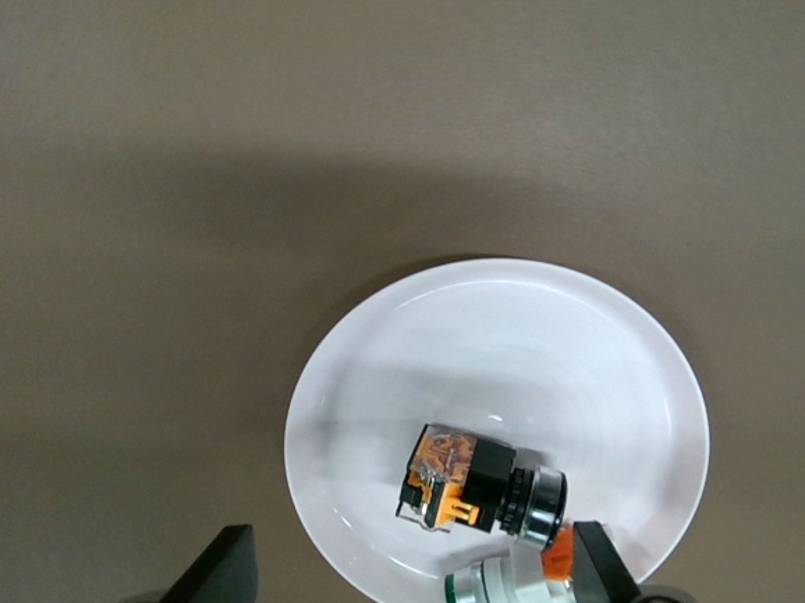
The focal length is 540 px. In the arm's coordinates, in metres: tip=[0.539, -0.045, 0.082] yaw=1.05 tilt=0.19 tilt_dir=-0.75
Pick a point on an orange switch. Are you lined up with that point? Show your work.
Orange switch: pixel (481, 485)
Going straight down, the gripper lands at: (431, 411)
Gap right in the picture ≈ 0.022 m
Gap up in the picture ≈ -0.017 m
Picture right, in the arm's axes = (cos(yaw), sin(yaw)) = (cos(1.05), sin(1.05)) = (0.498, 0.867)
Picture up, in the arm's axes = (-sin(yaw), cos(yaw)) = (-0.867, 0.498)
Move = gap right × picture right + gap up × picture up = 0.022 × (0.498, 0.867) + (-0.017) × (-0.867, 0.498) = (0.026, 0.011) m
Goal = tip + move = (0.539, -0.045) + (0.026, 0.011) = (0.565, -0.034) m
Distance to move = √(0.026² + 0.011²) = 0.028 m
Lined up (within 0.02 m)? 0.028 ≥ 0.02, so no
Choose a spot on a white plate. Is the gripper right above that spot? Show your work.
White plate: pixel (613, 376)
Going straight down, the gripper lands at: (431, 411)
Gap right in the picture ≈ 0.081 m
Gap up in the picture ≈ 0.018 m
Picture right, in the arm's axes = (cos(yaw), sin(yaw)) = (cos(1.05), sin(1.05)) = (0.498, 0.867)
Picture up, in the arm's axes = (-sin(yaw), cos(yaw)) = (-0.867, 0.498)
Move = gap right × picture right + gap up × picture up = 0.081 × (0.498, 0.867) + 0.018 × (-0.867, 0.498) = (0.025, 0.079) m
Goal = tip + move = (0.539, -0.045) + (0.025, 0.079) = (0.564, 0.034) m
Distance to move = √(0.025² + 0.079²) = 0.083 m
Lined up (within 0.02 m)? 0.083 ≥ 0.02, so no
